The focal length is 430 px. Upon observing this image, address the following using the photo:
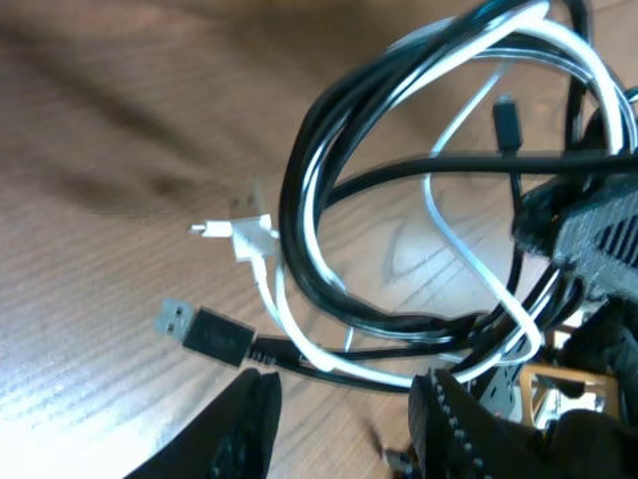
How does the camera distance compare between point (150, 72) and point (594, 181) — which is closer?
point (594, 181)

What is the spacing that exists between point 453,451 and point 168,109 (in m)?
0.224

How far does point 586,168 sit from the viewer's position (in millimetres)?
116

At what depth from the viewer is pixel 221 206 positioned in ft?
0.856

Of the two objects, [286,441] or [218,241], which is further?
[286,441]

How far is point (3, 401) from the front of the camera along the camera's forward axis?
18.9cm

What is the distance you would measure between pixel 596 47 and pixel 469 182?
0.428 metres

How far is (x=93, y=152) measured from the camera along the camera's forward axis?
0.697 feet

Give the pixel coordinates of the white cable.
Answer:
(477, 266)

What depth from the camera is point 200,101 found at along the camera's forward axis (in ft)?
0.823

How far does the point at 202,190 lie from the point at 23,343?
112mm

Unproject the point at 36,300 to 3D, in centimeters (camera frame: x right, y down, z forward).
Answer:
(-12.4, 2.7, 19.7)

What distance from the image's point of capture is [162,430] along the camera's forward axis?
0.774ft

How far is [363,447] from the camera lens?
35.2 centimetres

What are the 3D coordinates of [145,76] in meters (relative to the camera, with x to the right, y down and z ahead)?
(-0.090, -0.085, 0.229)

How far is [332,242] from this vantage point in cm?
32.6

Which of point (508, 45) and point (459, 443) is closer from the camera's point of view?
point (459, 443)

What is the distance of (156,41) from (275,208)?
11.6 centimetres

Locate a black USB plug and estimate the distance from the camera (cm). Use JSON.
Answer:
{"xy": [206, 330], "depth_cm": 14.4}

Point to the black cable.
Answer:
(317, 147)
